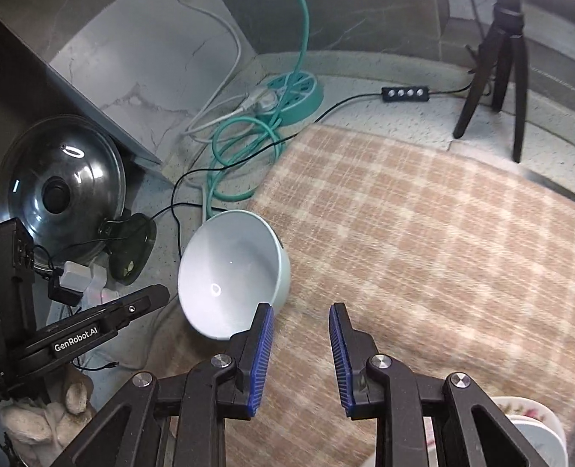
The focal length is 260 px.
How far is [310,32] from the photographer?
34.4cm

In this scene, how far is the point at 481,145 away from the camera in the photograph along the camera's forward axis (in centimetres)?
24.9

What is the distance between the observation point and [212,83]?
0.414 meters

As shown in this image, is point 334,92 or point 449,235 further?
point 334,92

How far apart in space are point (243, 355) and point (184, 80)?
1.461 ft

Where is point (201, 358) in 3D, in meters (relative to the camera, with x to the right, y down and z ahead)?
(-0.093, 0.132, 0.250)

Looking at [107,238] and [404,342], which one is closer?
[404,342]

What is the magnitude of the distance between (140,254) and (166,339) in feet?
0.502

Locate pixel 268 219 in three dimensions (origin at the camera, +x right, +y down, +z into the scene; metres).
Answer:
(-0.020, -0.015, 0.282)

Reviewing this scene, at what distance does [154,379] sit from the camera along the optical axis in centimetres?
6.6

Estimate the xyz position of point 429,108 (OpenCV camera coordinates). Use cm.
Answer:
(19.4, -17.6, 29.9)

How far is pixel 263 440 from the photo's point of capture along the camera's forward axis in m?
0.193

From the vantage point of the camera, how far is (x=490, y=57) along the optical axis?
15.2 centimetres

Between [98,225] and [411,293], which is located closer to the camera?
[411,293]

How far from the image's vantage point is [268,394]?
0.691 feet

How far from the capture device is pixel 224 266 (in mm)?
242

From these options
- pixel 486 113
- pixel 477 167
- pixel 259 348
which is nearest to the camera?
pixel 259 348

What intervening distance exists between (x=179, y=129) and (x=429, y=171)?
1.276 ft

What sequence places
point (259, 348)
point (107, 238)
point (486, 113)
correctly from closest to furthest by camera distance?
1. point (259, 348)
2. point (486, 113)
3. point (107, 238)

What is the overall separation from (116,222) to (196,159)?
0.200m

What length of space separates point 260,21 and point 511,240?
0.499 m

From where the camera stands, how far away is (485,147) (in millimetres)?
246

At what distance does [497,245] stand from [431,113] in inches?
8.28
